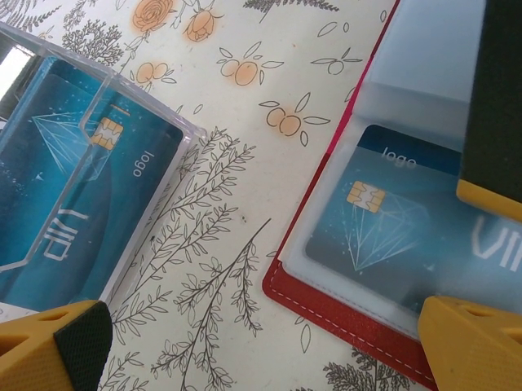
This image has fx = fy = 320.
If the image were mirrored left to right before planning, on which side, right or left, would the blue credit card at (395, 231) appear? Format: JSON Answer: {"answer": "left"}
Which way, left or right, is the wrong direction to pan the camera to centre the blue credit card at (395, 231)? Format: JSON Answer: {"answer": "left"}
